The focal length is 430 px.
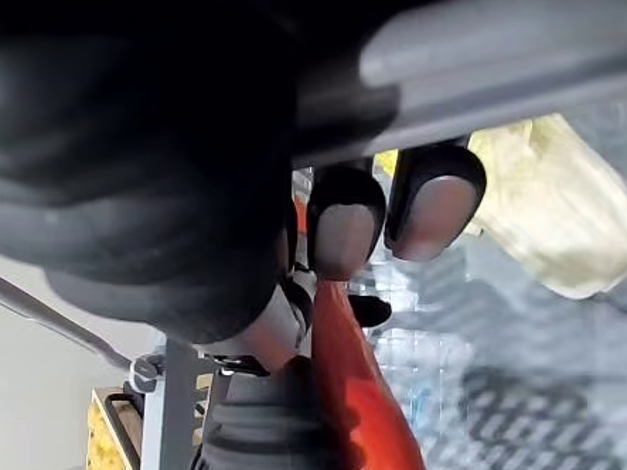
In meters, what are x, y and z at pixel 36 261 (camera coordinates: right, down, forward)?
(-0.044, 0.004, 0.062)

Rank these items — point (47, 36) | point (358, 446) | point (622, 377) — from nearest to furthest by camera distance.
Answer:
1. point (47, 36)
2. point (358, 446)
3. point (622, 377)

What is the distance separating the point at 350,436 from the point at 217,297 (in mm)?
116

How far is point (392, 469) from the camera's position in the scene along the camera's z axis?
161mm

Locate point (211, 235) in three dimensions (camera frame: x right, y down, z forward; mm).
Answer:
(-15, 0, 63)

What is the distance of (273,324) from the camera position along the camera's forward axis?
0.341 feet

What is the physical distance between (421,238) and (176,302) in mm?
65

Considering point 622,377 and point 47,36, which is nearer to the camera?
point 47,36

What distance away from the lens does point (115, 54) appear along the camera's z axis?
50mm

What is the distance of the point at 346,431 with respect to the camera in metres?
0.17

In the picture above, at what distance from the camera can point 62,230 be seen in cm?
5.7

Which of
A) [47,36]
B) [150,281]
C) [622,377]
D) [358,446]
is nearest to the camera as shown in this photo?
[47,36]

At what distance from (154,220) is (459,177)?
6.6cm

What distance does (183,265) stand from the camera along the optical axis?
0.07 metres

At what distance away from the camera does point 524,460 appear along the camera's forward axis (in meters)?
0.33

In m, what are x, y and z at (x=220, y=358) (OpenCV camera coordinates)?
(-0.026, 0.035, 0.114)

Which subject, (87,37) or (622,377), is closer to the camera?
(87,37)

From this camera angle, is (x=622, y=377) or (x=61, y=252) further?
(x=622, y=377)

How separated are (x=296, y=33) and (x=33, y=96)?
1.34 inches

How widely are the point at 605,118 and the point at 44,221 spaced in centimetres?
38.5

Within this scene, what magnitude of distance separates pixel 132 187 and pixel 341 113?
0.03 meters

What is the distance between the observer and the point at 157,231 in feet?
0.19

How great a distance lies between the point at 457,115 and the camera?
2.61 inches
